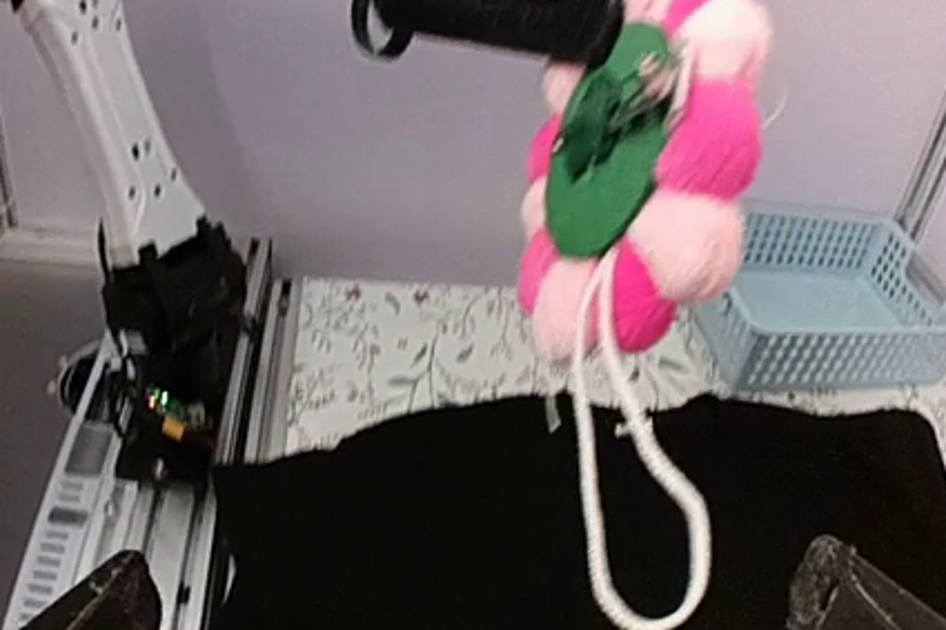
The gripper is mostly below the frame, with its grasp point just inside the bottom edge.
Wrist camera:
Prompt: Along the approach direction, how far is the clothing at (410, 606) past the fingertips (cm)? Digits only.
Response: 22.7

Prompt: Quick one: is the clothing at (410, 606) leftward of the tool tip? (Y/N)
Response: Y.

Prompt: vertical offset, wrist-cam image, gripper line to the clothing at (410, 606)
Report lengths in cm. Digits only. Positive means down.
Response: 32.3

